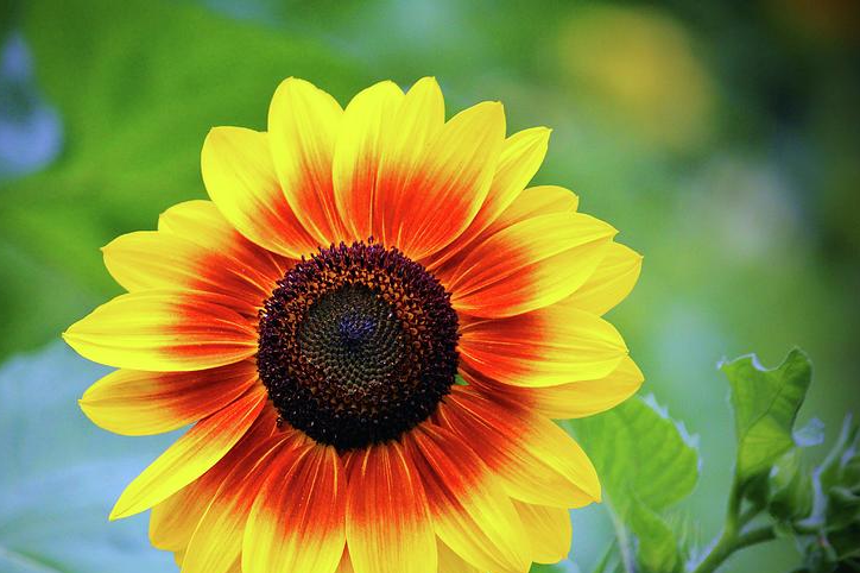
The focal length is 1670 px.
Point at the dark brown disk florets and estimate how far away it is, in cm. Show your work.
Position in the image: (356, 345)
Endpoints: (290, 423), (421, 266)
Size in pixels = sqrt((421 - 290)^2 + (423 - 266)^2) = 204 px
Actual size: about 4.3 cm
Distance = focal length * actual size / size in pixels = 1670 * 4.3 / 204 = 35.2 cm
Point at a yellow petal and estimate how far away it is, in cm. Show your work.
Position in the image: (164, 333)
Endpoints: (67, 331), (257, 335)
Size in pixels = sqrt((257 - 67)^2 + (335 - 331)^2) = 190 px
Actual size: about 4.0 cm
Distance = focal length * actual size / size in pixels = 1670 * 4.0 / 190 = 35.2 cm
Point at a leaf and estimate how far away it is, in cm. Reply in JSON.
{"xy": [643, 476], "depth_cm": 37.9}
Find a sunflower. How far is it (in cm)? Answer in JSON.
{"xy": [364, 359], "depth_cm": 35.1}
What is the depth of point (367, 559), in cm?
33.7
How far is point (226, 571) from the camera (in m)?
0.344
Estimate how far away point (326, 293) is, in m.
0.360
